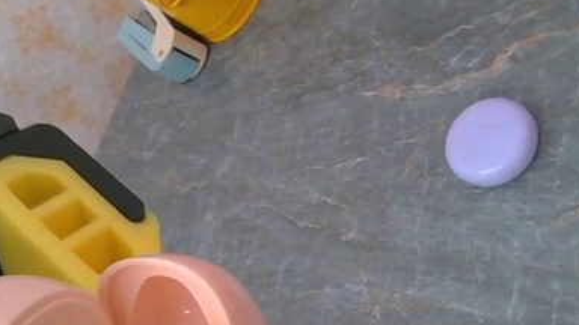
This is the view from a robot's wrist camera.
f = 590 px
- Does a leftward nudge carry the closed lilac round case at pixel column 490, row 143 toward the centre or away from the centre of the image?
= toward the centre
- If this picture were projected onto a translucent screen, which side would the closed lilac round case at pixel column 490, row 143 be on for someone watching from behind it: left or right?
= left
